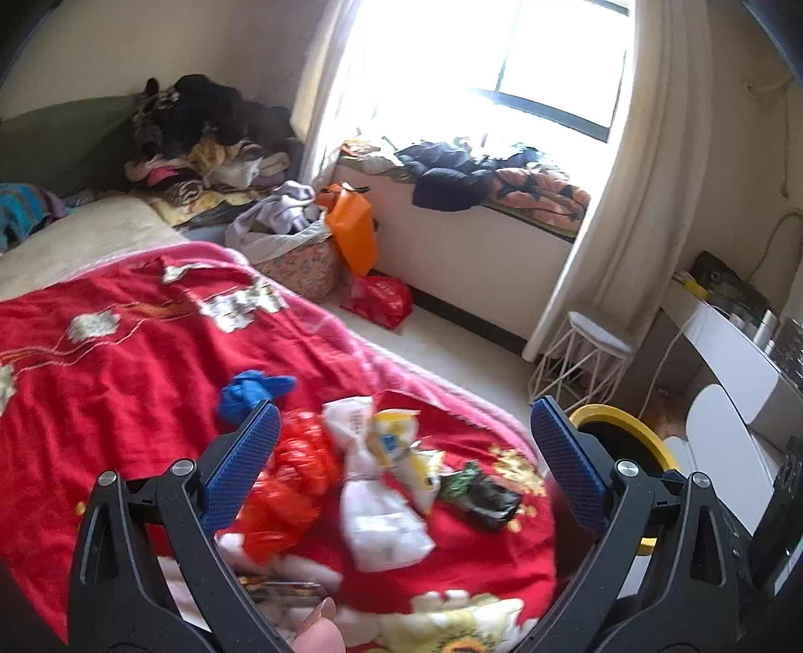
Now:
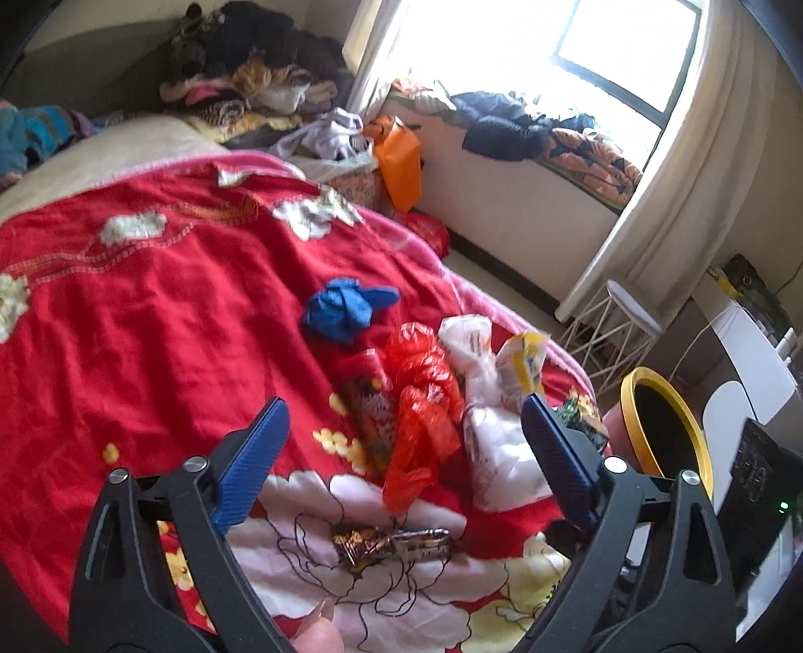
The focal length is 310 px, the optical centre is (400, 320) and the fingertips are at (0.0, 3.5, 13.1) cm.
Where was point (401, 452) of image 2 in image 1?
[248, 518]
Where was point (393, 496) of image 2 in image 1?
[251, 551]
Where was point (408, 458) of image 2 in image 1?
[250, 523]
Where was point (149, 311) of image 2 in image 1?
[104, 403]
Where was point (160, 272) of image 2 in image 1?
[112, 369]
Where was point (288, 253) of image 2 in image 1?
[210, 348]
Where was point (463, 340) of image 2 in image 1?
[345, 420]
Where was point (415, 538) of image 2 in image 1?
[287, 587]
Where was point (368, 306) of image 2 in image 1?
[267, 394]
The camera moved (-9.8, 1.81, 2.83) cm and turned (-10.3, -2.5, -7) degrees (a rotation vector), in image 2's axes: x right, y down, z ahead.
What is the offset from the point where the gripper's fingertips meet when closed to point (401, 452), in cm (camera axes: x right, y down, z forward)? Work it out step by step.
Same point in image 1: (248, 518)
Lens distortion: too large to triangulate
Estimated depth ≈ 13.8 cm
Right of the camera ≈ 0.0 cm
Down from the camera ≈ 6.3 cm
Offset = (right, down, depth) − fingertips = (0.0, 6.3, 13.8) − (0.0, 3.5, 13.1) = (0.0, 2.8, 0.7) cm
Between the fingers? no
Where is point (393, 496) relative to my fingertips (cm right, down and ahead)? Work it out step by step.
Same point in image 1: (251, 551)
Lens distortion: too large to triangulate
Estimated depth ≈ 13.2 cm
Right of the camera ≈ -0.3 cm
Down from the camera ≈ 8.5 cm
Offset = (right, down, depth) − fingertips = (-0.3, 8.5, 13.2) − (0.0, 3.5, 13.1) = (-0.3, 5.0, 0.1) cm
Between the fingers? no
